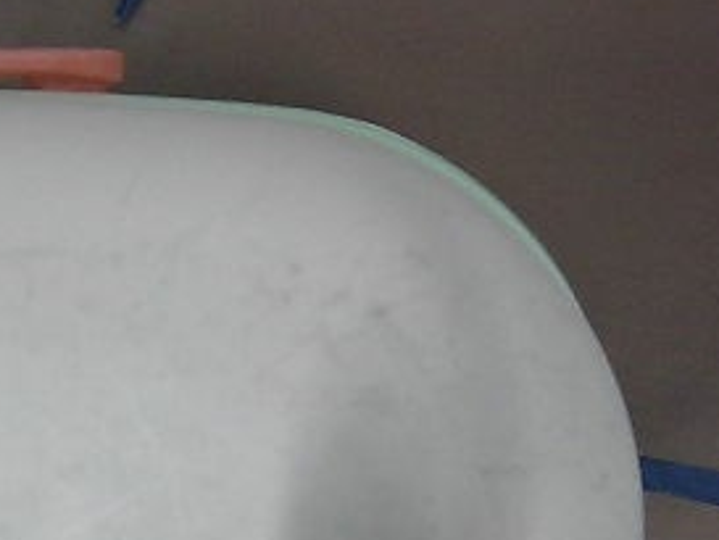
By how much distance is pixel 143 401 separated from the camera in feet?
0.55

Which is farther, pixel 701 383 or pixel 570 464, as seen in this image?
pixel 701 383

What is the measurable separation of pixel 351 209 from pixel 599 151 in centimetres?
19.0

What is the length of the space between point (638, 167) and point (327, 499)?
7.99 inches

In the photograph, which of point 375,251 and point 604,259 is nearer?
point 375,251

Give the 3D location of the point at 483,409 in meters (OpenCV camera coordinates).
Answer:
(0.017, 0.019, 0.166)

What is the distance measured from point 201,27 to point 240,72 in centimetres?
1.6

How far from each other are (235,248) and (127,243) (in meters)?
0.01

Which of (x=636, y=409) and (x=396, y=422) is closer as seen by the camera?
(x=396, y=422)

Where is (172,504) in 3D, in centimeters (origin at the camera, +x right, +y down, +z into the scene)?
(-2.6, 3.3, 16.7)

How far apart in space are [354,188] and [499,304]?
0.083ft

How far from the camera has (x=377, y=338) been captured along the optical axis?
6.49 inches

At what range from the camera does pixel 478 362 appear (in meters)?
0.17

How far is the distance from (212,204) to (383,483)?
45mm

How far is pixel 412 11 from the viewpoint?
1.114ft

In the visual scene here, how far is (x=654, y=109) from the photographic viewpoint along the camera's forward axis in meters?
0.34

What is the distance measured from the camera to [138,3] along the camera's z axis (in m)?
0.34

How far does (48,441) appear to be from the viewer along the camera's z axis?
0.17 m

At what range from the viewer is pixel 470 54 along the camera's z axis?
1.117ft

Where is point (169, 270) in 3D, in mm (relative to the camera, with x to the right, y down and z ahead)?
(-26, 0, 165)

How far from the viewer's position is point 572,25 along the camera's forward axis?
13.32 inches
